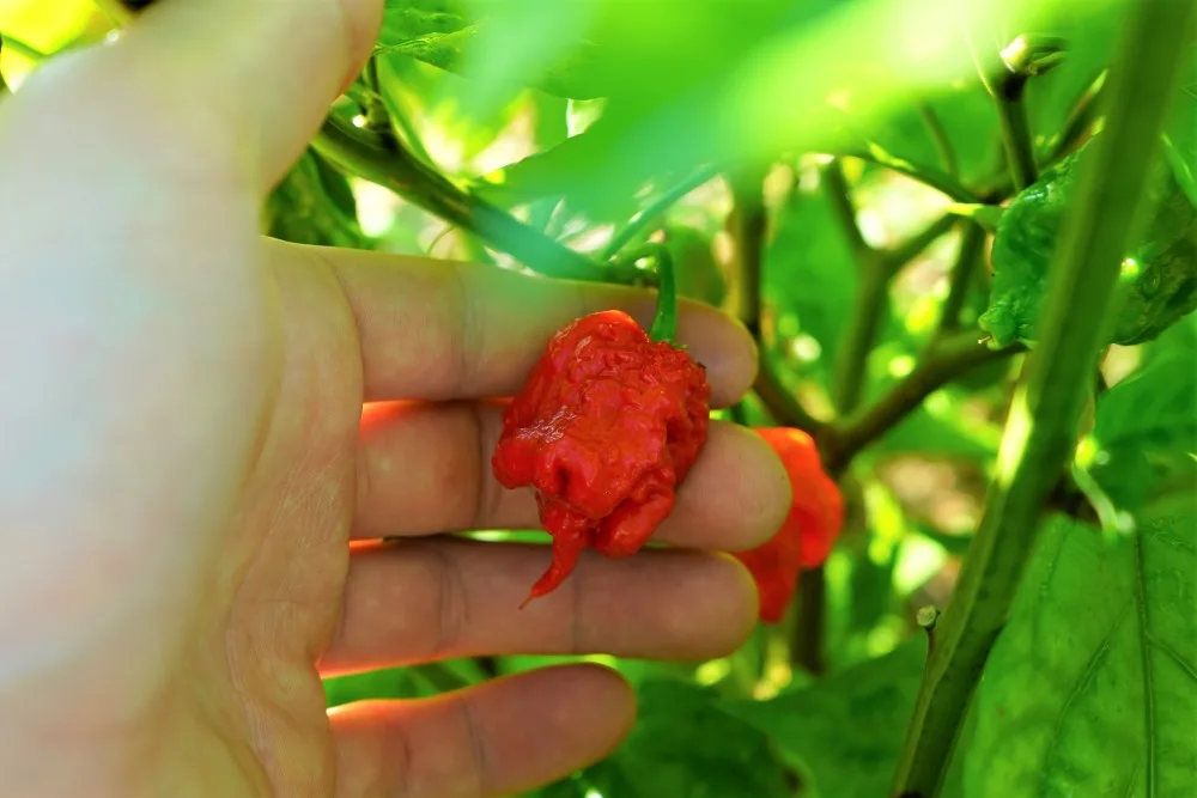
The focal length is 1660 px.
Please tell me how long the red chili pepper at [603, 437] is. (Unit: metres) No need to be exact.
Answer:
0.05 m
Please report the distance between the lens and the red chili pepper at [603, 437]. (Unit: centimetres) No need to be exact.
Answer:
28 cm
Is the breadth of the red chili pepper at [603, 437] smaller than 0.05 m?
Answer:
Yes
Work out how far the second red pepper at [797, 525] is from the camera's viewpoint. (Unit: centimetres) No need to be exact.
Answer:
33 cm
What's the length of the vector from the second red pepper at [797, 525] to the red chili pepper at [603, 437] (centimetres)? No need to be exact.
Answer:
7 cm
